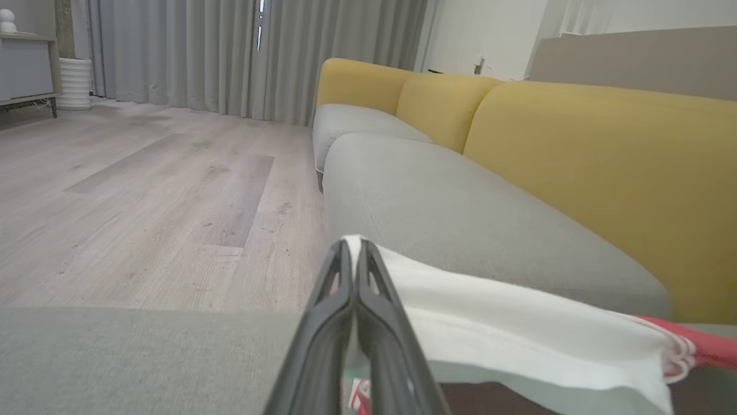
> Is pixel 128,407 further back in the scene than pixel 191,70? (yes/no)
No.
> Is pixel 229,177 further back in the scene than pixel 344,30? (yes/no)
No.
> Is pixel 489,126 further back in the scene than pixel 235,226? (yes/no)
Yes.
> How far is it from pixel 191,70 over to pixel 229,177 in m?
2.02 m.
